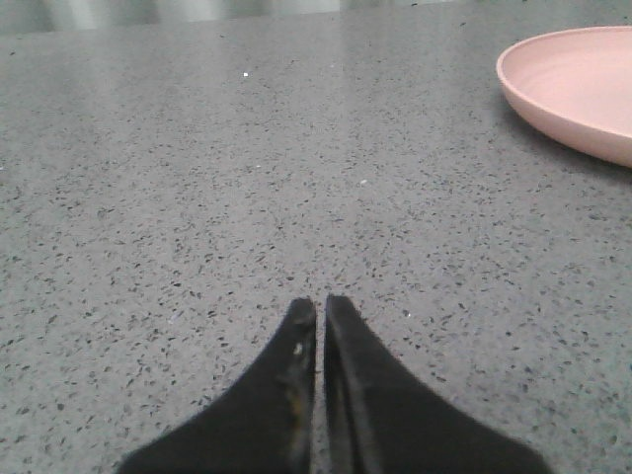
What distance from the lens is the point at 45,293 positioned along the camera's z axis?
0.20 metres

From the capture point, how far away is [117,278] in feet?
0.67

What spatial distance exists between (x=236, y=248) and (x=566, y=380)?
135mm

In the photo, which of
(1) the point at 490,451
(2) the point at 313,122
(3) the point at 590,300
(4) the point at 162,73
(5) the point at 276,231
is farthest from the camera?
(4) the point at 162,73

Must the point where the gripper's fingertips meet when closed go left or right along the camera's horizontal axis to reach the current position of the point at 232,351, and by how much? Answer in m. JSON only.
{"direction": "left", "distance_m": 0.029}

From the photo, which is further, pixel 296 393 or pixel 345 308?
pixel 345 308

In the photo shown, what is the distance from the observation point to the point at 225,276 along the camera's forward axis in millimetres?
201

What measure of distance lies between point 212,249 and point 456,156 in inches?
5.72

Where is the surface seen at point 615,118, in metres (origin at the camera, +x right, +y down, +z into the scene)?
(0.179, -0.059, 0.295)

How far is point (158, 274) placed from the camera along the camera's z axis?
0.20 meters

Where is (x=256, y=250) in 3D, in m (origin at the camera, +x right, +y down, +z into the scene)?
(-0.027, 0.015, 0.214)

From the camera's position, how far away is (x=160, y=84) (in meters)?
0.40

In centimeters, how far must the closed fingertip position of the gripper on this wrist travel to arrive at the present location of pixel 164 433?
6.2

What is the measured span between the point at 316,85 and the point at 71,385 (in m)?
0.28

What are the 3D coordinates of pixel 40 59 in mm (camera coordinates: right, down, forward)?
(-270, -154, 481)

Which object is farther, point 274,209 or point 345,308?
point 274,209

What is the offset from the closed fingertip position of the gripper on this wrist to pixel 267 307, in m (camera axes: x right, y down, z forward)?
(-0.018, 0.001, 0.069)

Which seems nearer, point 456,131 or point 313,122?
point 456,131

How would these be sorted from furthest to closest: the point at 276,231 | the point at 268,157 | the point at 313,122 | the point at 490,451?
the point at 313,122 > the point at 268,157 > the point at 276,231 > the point at 490,451

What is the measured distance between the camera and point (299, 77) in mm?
398

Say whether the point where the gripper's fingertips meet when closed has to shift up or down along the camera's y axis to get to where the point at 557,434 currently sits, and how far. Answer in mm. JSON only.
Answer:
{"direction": "down", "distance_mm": 28}

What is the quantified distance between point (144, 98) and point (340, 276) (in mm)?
257

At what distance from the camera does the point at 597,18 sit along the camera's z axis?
490mm

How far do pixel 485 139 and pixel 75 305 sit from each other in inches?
9.07

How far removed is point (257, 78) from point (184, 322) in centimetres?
26.9

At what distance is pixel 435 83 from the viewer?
369mm

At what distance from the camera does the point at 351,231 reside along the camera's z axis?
222 mm
